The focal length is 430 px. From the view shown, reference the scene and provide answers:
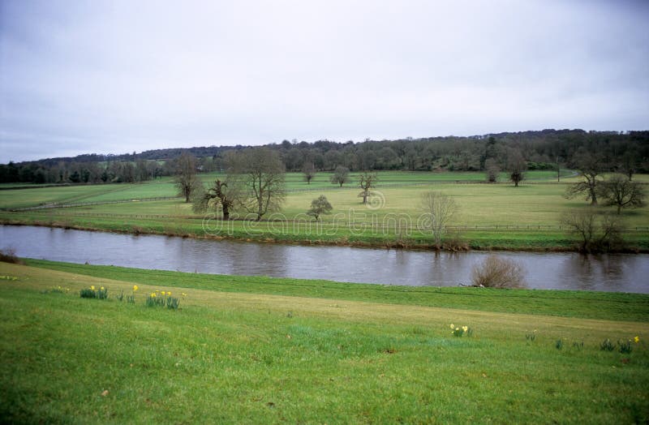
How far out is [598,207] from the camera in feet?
211

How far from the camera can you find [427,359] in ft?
33.0

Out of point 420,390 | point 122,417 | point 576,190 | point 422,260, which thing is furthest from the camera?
point 576,190

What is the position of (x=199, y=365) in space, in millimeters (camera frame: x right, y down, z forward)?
(-2554, 3136, 8750)

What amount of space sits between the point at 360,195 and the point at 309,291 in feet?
180

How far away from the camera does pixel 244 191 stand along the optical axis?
62.1 meters

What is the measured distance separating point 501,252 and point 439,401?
1544 inches

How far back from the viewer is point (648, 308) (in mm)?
22484

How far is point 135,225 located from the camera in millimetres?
57281

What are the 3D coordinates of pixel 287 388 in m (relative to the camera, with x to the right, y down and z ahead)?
(-0.70, 3.35, 8.10)

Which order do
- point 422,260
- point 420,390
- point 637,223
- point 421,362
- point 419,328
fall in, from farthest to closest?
1. point 637,223
2. point 422,260
3. point 419,328
4. point 421,362
5. point 420,390

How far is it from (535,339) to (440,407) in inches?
289

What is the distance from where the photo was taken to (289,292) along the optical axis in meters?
25.3

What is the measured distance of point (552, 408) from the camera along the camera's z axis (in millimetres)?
7617

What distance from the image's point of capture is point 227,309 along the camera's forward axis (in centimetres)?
1530

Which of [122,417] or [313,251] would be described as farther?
[313,251]

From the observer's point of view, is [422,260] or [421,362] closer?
[421,362]

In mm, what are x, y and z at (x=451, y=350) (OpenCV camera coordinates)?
(3252, 3543, 10930)

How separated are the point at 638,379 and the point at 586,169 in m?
70.2

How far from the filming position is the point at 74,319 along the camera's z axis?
9.87m

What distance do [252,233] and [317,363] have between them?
1697 inches

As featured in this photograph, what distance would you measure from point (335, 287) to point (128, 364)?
1947 cm

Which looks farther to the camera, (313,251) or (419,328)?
(313,251)
